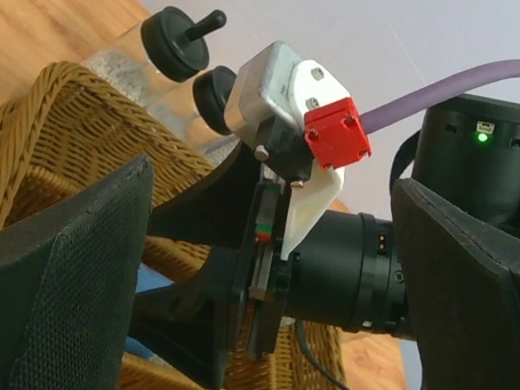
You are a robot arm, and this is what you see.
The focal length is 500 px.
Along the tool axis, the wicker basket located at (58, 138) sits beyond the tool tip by 15 cm.
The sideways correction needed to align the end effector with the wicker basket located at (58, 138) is 18 cm to the left.
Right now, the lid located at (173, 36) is 29 cm from the gripper tips.
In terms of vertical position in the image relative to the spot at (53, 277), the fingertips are further up.
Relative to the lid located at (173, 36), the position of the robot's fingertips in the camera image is lower.
